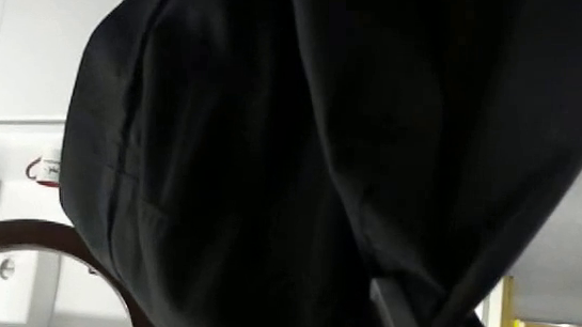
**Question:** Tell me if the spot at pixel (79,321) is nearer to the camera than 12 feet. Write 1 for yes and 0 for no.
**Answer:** 1

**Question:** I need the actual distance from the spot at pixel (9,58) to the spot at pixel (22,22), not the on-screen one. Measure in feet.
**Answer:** Best guess: 0.4 feet.

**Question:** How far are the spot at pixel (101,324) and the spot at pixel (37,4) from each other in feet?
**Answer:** 3.7 feet or so.

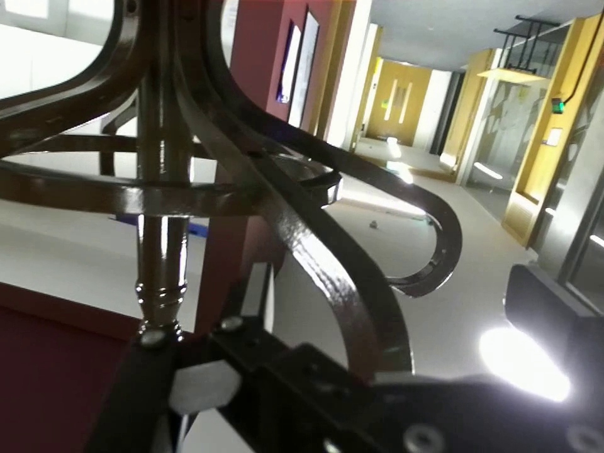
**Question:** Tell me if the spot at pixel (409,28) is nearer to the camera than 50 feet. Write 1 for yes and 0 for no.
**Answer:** 1

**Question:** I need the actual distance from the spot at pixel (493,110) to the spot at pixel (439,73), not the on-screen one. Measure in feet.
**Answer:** Best guess: 3.9 feet.

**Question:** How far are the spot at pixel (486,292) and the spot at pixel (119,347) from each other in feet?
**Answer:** 9.8 feet or so.

